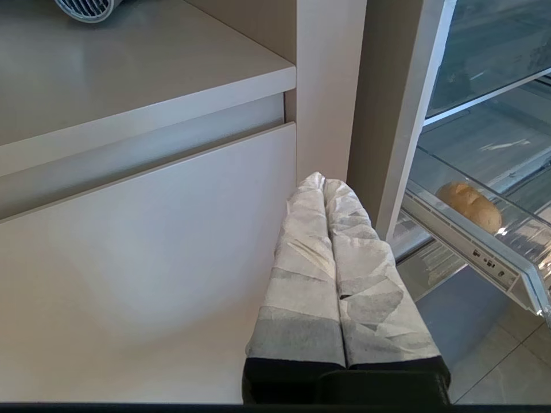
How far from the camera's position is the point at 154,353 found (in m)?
0.411

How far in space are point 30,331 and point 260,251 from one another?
215 millimetres

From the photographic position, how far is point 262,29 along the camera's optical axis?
0.319 m

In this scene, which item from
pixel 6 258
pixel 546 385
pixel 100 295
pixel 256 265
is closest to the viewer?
pixel 6 258

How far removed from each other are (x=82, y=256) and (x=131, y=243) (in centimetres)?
3.6

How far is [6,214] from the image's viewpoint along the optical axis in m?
0.251

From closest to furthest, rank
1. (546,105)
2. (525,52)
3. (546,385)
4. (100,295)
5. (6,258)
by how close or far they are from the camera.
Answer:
(6,258), (100,295), (525,52), (546,105), (546,385)

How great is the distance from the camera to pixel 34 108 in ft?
0.840

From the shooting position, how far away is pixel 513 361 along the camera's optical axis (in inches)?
48.10

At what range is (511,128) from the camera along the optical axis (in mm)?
735

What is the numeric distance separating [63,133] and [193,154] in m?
0.091

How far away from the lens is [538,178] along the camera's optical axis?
0.645m

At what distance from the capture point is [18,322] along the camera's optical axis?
0.296 meters

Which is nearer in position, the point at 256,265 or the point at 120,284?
the point at 120,284

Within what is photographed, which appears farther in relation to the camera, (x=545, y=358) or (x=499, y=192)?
(x=545, y=358)

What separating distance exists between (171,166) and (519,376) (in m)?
1.394

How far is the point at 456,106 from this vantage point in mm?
469

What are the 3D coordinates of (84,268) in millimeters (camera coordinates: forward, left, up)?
(300, 149, -49)

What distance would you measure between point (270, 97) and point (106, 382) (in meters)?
0.334

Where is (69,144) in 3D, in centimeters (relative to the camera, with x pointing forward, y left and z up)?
(24.1, 12.9, 3.9)

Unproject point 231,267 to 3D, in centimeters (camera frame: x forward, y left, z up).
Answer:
(39.9, 4.6, -6.5)

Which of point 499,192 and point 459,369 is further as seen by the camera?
point 459,369

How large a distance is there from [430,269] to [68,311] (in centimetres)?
47.4
